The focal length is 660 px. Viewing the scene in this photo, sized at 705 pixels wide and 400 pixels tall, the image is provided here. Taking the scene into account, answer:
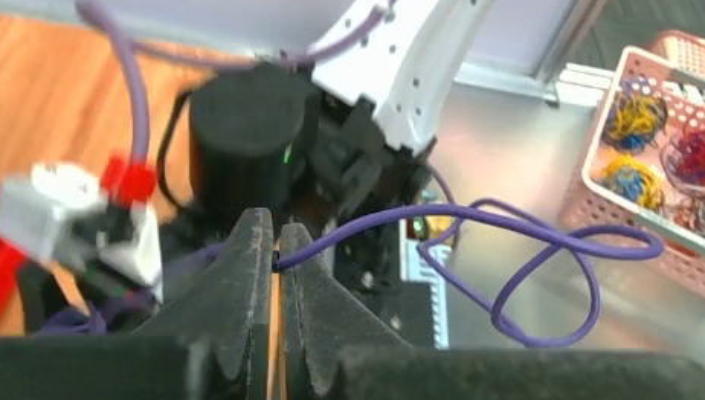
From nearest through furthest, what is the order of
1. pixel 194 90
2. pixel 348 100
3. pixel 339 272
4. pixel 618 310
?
pixel 194 90 → pixel 348 100 → pixel 339 272 → pixel 618 310

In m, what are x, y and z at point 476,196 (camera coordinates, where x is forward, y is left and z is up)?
(0.806, -0.144, 0.006)

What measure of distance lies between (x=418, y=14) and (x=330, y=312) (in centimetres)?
34.6

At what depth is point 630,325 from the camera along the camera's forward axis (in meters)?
0.743

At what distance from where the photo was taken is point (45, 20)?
32.48 inches

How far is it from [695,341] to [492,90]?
0.389 m

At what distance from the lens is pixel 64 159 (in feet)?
2.293

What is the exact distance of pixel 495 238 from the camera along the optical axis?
77.3cm

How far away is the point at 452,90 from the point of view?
91.2 centimetres

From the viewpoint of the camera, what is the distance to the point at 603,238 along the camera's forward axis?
78.9cm

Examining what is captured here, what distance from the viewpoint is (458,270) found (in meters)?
0.731

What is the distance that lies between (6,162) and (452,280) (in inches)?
19.46

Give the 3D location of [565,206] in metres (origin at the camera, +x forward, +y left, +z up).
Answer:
(0.800, -0.244, -0.006)

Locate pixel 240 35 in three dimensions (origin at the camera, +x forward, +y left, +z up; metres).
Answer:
(0.940, 0.165, 0.240)

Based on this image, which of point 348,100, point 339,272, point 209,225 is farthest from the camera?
point 339,272

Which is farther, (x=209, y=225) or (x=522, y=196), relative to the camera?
(x=522, y=196)

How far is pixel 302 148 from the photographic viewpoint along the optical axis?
341mm

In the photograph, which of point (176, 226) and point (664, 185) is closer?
point (176, 226)

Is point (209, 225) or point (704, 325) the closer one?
point (209, 225)

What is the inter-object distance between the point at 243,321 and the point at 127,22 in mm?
936

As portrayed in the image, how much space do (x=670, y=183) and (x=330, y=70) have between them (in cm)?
58.8

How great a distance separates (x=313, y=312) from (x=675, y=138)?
2.994 feet

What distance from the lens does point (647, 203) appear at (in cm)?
77.1
